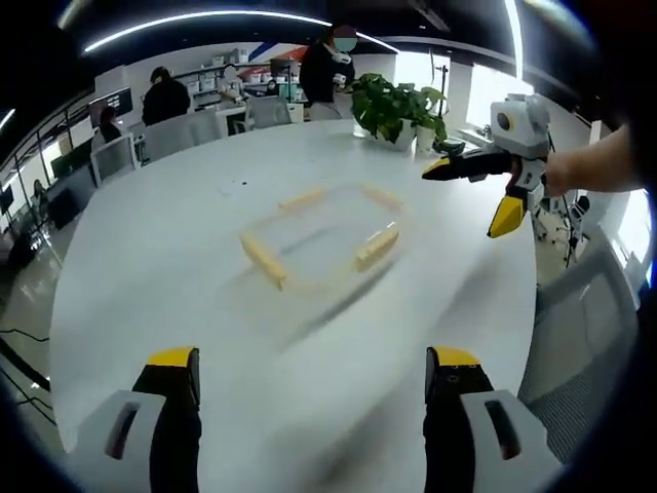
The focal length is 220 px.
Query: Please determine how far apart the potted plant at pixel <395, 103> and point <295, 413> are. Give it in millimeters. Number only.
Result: 781
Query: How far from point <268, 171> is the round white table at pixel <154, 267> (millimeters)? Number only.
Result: 349
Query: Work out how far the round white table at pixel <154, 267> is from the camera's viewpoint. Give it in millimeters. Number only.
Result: 249
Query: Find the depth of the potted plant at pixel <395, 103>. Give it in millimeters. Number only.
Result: 560
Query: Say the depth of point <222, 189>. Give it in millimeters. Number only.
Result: 425
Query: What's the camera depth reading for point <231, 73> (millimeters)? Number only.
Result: 3372
